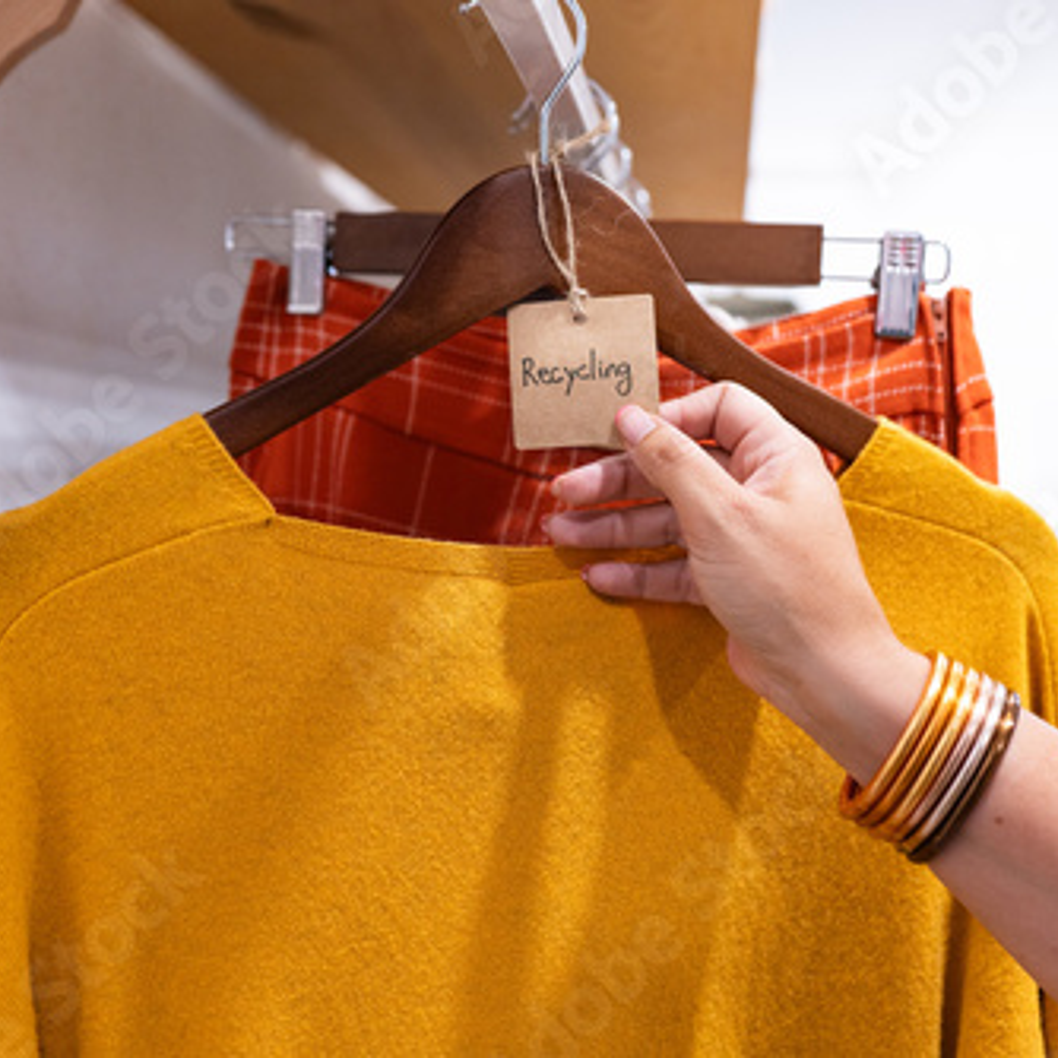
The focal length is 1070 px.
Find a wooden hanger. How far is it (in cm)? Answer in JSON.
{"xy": [505, 277], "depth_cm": 39.7}
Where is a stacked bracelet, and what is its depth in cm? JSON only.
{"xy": [936, 761], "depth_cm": 34.1}
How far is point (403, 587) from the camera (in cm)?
41.2
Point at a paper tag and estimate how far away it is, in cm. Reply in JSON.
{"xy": [581, 369], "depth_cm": 39.6}
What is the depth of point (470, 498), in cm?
52.9
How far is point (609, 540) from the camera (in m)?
0.41
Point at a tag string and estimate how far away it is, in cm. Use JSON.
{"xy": [568, 220], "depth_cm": 39.1}
